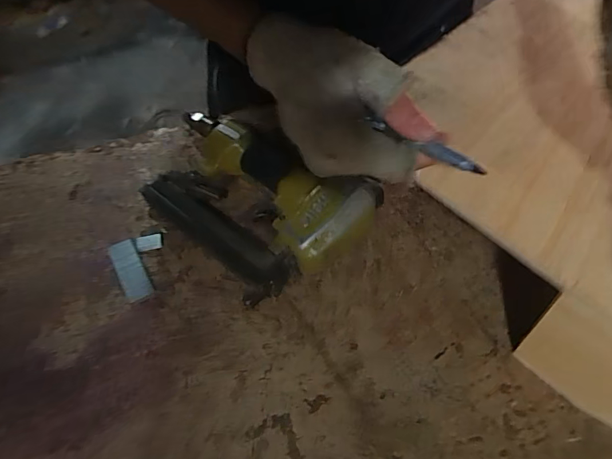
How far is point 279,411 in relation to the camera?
0.341 m

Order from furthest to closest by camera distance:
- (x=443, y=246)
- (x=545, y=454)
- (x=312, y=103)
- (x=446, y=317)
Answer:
(x=443, y=246) > (x=446, y=317) > (x=545, y=454) > (x=312, y=103)

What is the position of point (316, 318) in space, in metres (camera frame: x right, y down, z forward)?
(0.010, 0.081, 0.390)

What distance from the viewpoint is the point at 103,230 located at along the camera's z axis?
450 mm

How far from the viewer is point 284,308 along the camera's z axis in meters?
0.400

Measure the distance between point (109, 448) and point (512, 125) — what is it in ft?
1.329

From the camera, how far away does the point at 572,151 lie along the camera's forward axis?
324 millimetres

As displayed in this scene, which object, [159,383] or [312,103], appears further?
[159,383]

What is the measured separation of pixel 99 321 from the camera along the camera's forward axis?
39.7cm

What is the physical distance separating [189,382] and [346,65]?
0.903 ft

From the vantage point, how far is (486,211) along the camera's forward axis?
29.9 cm

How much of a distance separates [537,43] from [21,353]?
1.808 feet

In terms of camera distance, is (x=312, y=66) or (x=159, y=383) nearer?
(x=312, y=66)

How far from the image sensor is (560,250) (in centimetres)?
27.5

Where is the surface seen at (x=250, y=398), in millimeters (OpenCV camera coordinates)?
(-44, 136, 350)

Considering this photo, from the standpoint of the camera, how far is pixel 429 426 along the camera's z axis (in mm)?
328

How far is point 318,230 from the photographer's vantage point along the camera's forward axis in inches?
14.77

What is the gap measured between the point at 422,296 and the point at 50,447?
32.0cm

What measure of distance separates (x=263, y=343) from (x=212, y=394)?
0.057 meters

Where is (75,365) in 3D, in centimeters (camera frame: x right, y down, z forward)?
(-19.2, 11.4, 37.5)

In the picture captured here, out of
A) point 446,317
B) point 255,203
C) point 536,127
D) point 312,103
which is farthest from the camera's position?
point 255,203

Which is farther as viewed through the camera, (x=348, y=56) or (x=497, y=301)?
(x=497, y=301)

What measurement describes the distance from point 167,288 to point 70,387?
10.7 centimetres
